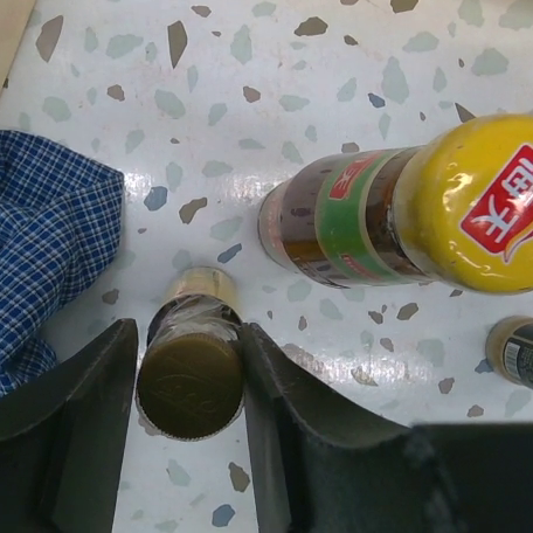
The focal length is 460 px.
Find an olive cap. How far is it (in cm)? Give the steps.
Position in the image: (189, 381)
Edge pixels: (189, 334), (189, 440)
Size in pixels = 440 - 334 = 106 px
Actual size ≈ 2.7 cm
Depth = focal length · actual size / size in pixels = 460 · 2.7 / 106 = 11.7 cm
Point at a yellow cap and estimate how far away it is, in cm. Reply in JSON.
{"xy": [486, 200], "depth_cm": 7.8}
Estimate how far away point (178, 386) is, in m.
0.116
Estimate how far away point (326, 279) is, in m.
0.164
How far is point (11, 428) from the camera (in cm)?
6.8
